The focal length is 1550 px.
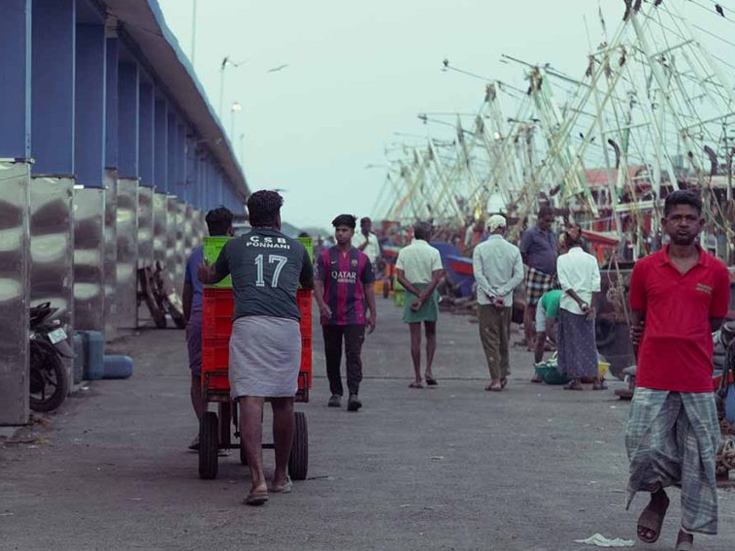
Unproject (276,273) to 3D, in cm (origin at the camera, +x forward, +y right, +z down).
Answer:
(930, -55, -1)

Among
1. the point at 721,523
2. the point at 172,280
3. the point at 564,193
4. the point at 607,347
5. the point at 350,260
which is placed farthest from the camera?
the point at 564,193

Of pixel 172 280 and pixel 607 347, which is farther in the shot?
pixel 172 280

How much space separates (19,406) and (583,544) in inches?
256

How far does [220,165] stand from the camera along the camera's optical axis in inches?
2362

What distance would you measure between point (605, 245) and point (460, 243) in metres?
22.3

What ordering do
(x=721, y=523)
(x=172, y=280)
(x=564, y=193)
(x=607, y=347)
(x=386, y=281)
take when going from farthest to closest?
(x=564, y=193) > (x=386, y=281) > (x=172, y=280) > (x=607, y=347) > (x=721, y=523)

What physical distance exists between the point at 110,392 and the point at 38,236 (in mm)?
1839

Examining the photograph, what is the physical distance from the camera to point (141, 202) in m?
29.1

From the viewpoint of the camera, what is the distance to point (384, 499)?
9.47 meters

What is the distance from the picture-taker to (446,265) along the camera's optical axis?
39.4 m

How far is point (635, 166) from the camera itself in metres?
78.3

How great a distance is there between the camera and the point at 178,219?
125 ft

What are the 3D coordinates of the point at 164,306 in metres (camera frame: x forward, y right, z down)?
(28.25, -3.69, 0.56)

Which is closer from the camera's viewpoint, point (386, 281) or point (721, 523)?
point (721, 523)

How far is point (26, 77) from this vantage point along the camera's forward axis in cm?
1347

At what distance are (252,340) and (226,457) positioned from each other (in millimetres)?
2402

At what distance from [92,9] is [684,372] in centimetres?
1365

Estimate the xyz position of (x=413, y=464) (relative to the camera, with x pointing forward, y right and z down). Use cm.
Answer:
(1113, 33, 135)

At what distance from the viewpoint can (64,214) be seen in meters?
15.7

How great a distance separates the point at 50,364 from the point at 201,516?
5718 mm

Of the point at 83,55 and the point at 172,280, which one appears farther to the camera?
the point at 172,280

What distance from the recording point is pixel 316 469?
427 inches
